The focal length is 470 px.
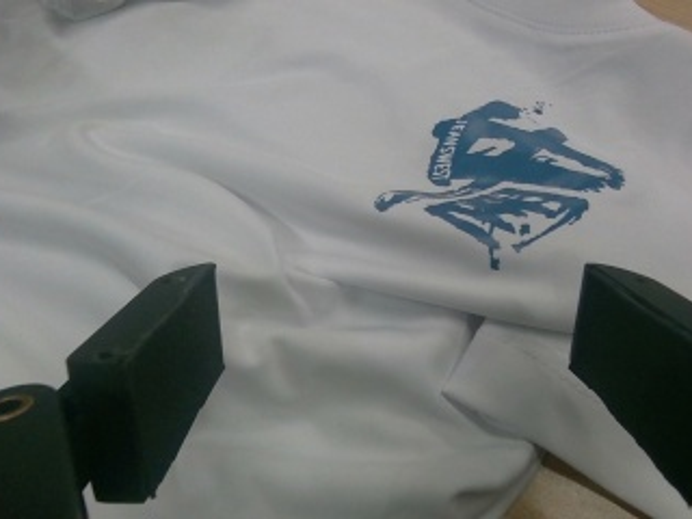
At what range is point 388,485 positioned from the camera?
9.4cm

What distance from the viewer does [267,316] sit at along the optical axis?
12.5 cm

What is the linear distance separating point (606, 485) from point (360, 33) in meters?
0.179

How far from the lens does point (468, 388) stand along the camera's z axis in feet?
0.349

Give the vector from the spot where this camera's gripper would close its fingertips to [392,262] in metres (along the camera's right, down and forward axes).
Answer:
(0.001, -0.006, 0.021)

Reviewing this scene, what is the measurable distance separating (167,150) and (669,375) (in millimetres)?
157

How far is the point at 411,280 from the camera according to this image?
12.6 cm

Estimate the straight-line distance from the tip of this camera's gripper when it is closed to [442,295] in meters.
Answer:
0.017

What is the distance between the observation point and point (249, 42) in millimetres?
194

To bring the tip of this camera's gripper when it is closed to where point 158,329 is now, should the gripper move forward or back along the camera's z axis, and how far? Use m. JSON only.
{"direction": "back", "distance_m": 0.041}

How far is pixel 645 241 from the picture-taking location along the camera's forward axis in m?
0.129

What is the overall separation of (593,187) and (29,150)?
0.192 m

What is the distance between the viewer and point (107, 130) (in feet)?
0.559

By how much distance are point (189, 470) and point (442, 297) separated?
0.071 m

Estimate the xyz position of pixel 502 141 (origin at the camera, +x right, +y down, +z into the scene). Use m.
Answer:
(0.054, -0.041, 0.160)

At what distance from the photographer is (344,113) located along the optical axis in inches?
6.85

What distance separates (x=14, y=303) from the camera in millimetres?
132

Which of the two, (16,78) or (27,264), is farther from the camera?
(16,78)

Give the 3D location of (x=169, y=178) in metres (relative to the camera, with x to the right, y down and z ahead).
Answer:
(-0.059, -0.027, 0.158)

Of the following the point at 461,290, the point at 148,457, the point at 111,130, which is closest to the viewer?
the point at 148,457

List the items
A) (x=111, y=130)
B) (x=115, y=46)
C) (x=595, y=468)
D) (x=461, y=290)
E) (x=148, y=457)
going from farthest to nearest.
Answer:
(x=115, y=46)
(x=111, y=130)
(x=461, y=290)
(x=595, y=468)
(x=148, y=457)

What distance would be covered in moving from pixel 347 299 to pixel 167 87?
0.117 metres

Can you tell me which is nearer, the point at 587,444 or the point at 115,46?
the point at 587,444

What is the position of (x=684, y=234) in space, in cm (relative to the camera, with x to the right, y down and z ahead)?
(9.7, -0.7, 13.1)

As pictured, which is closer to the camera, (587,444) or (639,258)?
(587,444)

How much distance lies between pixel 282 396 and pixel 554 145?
122mm

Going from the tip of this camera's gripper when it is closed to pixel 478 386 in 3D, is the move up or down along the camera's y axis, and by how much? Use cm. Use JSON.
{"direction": "down", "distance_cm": 2.2}
